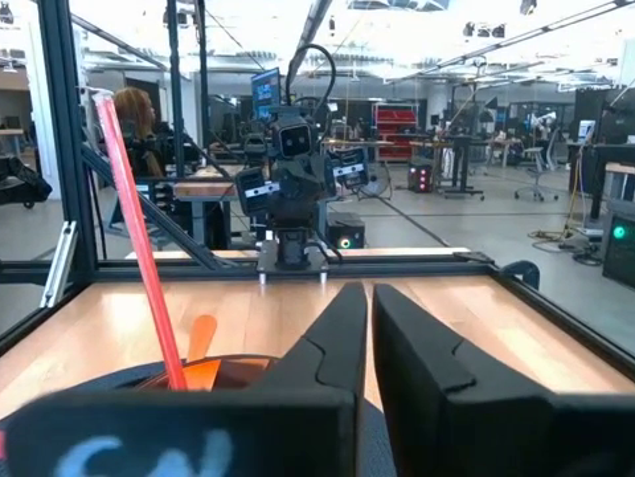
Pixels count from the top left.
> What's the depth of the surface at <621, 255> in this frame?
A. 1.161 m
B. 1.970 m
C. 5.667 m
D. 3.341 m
D. 3.341 m
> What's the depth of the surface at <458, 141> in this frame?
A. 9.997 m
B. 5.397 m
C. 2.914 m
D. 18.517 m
B. 5.397 m
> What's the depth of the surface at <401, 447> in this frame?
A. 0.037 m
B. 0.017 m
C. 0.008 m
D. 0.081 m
D. 0.081 m
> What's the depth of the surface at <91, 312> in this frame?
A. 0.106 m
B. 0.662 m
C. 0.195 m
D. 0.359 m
B. 0.662 m
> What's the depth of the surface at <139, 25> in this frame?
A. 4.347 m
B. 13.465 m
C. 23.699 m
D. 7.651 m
A. 4.347 m
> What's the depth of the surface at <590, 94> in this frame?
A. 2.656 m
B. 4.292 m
B. 4.292 m
